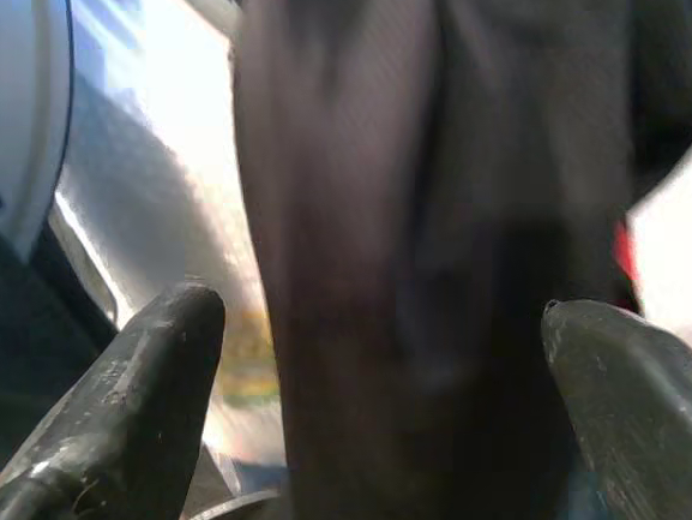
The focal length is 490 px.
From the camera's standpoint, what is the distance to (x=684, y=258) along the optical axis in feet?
0.877

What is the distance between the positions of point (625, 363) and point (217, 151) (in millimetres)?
212

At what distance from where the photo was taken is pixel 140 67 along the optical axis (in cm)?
22.8

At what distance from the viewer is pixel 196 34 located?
0.754 ft

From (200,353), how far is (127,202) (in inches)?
7.87

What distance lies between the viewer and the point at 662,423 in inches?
2.59

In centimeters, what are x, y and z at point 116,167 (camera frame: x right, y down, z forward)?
(-11.7, -4.7, 24.5)

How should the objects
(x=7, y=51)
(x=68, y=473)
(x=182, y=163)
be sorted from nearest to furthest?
(x=68, y=473), (x=7, y=51), (x=182, y=163)

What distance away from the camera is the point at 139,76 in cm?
22.9

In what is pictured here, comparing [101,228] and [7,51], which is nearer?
[7,51]

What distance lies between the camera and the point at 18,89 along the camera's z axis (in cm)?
19.8

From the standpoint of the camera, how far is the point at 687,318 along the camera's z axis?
285 mm

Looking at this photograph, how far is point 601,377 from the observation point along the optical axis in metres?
0.080

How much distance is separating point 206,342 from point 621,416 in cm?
6.9

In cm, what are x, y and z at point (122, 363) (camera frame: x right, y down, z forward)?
(-3.1, 1.5, 6.7)

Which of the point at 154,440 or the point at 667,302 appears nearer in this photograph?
the point at 154,440
